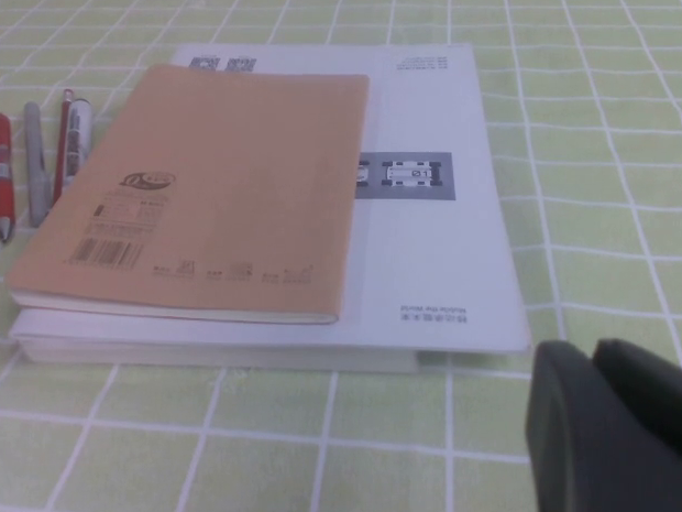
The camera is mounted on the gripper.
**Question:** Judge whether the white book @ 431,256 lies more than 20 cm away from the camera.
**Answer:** Yes

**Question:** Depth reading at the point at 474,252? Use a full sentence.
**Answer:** The depth of the point at 474,252 is 31.1 cm.

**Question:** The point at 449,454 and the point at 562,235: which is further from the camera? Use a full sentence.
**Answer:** Ranking the point at 449,454 and the point at 562,235 by depth, the farther comes out as the point at 562,235.

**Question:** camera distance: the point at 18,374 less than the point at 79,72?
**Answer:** Yes

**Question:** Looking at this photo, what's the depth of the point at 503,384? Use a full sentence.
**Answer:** Seen from the camera, the point at 503,384 lies at a depth of 27.5 cm.

